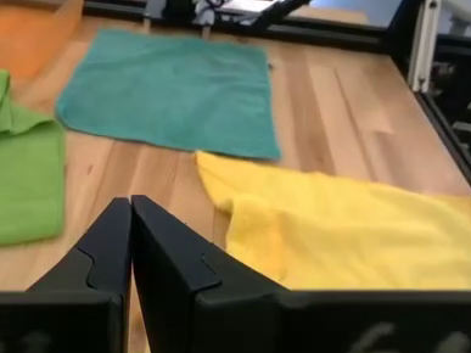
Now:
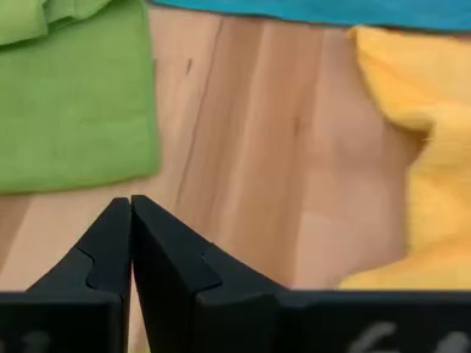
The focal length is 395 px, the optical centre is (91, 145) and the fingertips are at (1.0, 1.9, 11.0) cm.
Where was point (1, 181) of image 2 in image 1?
out of view
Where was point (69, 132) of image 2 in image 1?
out of view
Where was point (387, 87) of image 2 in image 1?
[215, 186]
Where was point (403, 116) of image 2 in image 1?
[222, 202]
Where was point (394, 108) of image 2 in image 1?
[219, 199]
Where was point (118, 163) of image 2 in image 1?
[34, 229]
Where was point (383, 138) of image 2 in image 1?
[214, 218]
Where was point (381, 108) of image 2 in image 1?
[212, 199]
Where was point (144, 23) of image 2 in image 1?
[61, 140]
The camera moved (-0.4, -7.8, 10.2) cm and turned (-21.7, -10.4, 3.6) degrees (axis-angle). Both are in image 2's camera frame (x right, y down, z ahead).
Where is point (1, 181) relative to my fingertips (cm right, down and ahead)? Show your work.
Match in image 1: out of view, so can't triangulate
Depth by eye ≈ 28.8 cm
Right of the camera = (x - centre x) · depth / focal length = (1 - 91) · 28.8 / 395 = -6.6 cm
Down from the camera = (y - centre y) · depth / focal length = (181 - 145) · 28.8 / 395 = 2.6 cm
Offset = (right, down, depth) - fingertips = (-6.6, 2.6, 28.8) - (1.0, 1.9, 11.0) = (-7.6, 0.7, 17.8) cm
Would the fingertips close on that exact spot? no
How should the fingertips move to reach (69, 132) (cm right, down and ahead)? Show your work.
Match in image 1: out of view, so can't triangulate
Depth by eye ≈ 30.0 cm
Right of the camera = (x - centre x) · depth / focal length = (69 - 91) · 30.0 / 395 = -1.7 cm
Down from the camera = (y - centre y) · depth / focal length = (132 - 145) · 30.0 / 395 = -1.0 cm
Offset = (right, down, depth) - fingertips = (-1.7, -1.0, 30.0) - (1.0, 1.9, 11.0) = (-2.7, -2.9, 19.0) cm
Would the fingertips close on that exact spot? no
